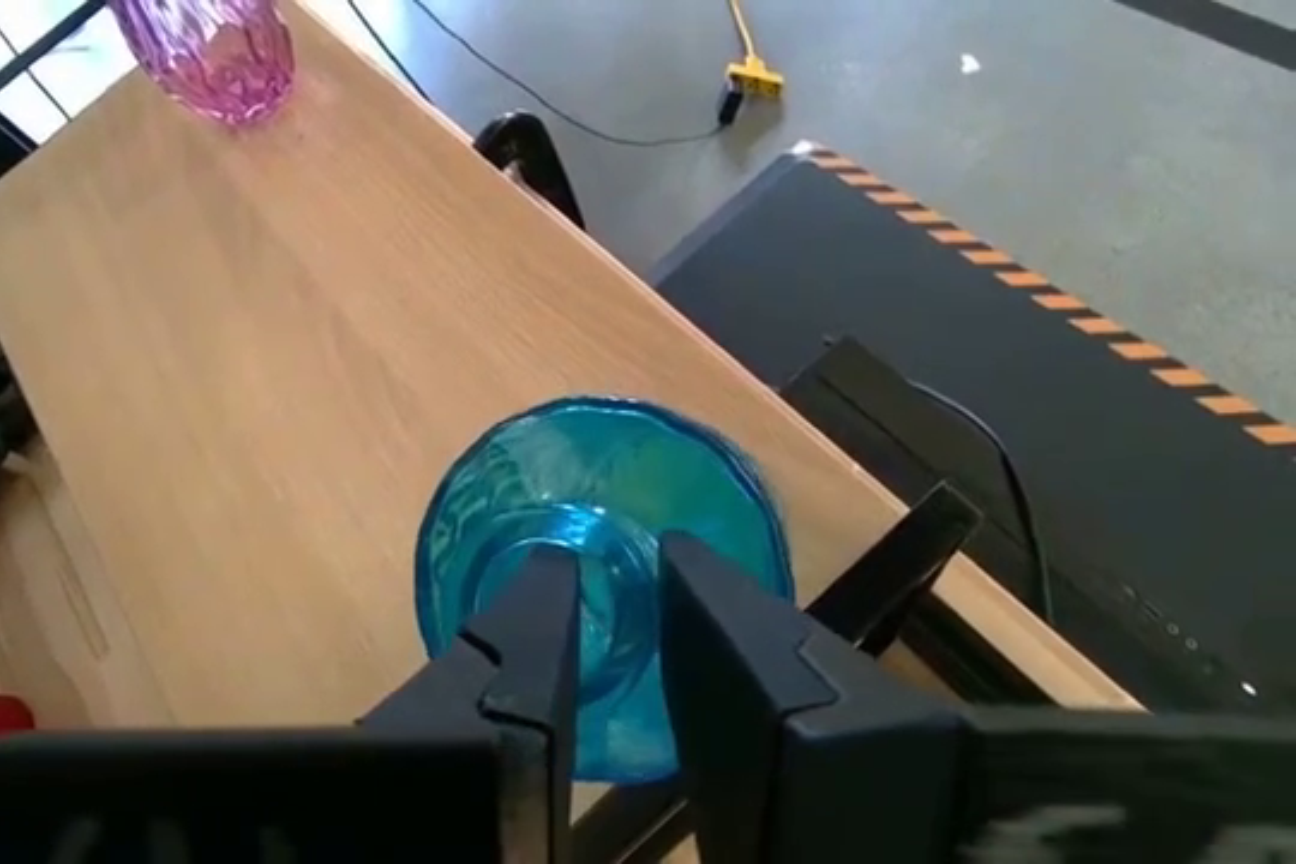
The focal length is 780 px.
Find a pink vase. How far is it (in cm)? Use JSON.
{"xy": [210, 46], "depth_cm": 30.1}
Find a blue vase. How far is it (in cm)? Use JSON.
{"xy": [594, 471], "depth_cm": 11.8}
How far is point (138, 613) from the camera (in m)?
0.26
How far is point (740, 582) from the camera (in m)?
0.09
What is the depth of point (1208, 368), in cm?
110.4
